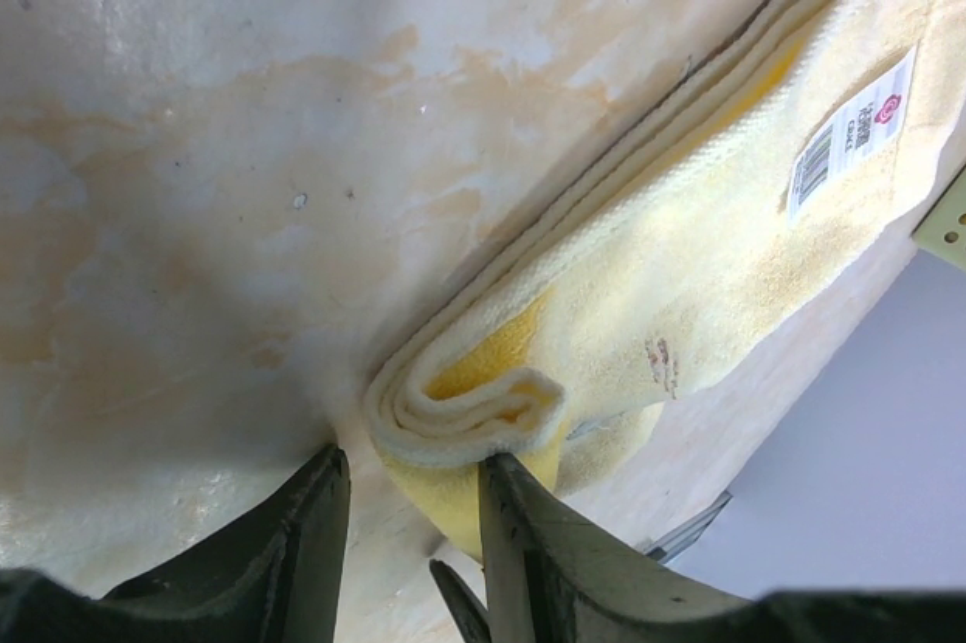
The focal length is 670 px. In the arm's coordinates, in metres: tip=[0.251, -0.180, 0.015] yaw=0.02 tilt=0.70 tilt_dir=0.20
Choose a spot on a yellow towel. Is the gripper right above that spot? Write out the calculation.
Yellow towel: at (741, 194)
Going straight down, the gripper lands at: (408, 458)
Error right in the image ≈ 0.105 m
Error up in the image ≈ 0.033 m
Image right, in the arm's axes = (cos(yaw), sin(yaw)) = (cos(0.02), sin(0.02)) = (1.000, 0.020)
Image up, in the arm's axes = (-sin(yaw), cos(yaw)) = (-0.020, 1.000)
Move = error right × image right + error up × image up = 0.105 × (1.000, 0.020) + 0.033 × (-0.020, 1.000) = (0.104, 0.035) m
Target = tip + move = (0.251, -0.180) + (0.104, 0.035) = (0.355, -0.145) m
Distance to move = √(0.104² + 0.035²) = 0.110 m
Lined up (within 0.02 m)? 0.110 ≥ 0.02, so no
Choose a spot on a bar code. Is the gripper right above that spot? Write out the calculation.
Bar code: at (814, 166)
Going straight down, the gripper lands at: (408, 458)
Error right in the image ≈ 0.140 m
Error up in the image ≈ 0.031 m
Image right, in the arm's axes = (cos(yaw), sin(yaw)) = (cos(0.02), sin(0.02)) = (1.000, 0.020)
Image up, in the arm's axes = (-sin(yaw), cos(yaw)) = (-0.020, 1.000)
Move = error right × image right + error up × image up = 0.140 × (1.000, 0.020) + 0.031 × (-0.020, 1.000) = (0.139, 0.034) m
Target = tip + move = (0.251, -0.180) + (0.139, 0.034) = (0.390, -0.146) m
Distance to move = √(0.139² + 0.034²) = 0.143 m
Lined up (within 0.02 m)? 0.143 ≥ 0.02, so no
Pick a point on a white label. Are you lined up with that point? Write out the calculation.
White label: at (859, 127)
Going straight down, the gripper lands at: (408, 458)
Error right in the image ≈ 0.157 m
Error up in the image ≈ 0.039 m
Image right, in the arm's axes = (cos(yaw), sin(yaw)) = (cos(0.02), sin(0.02)) = (1.000, 0.020)
Image up, in the arm's axes = (-sin(yaw), cos(yaw)) = (-0.020, 1.000)
Move = error right × image right + error up × image up = 0.157 × (1.000, 0.020) + 0.039 × (-0.020, 1.000) = (0.156, 0.042) m
Target = tip + move = (0.251, -0.180) + (0.156, 0.042) = (0.407, -0.138) m
Distance to move = √(0.156² + 0.042²) = 0.162 m
Lined up (within 0.02 m)? 0.162 ≥ 0.02, so no
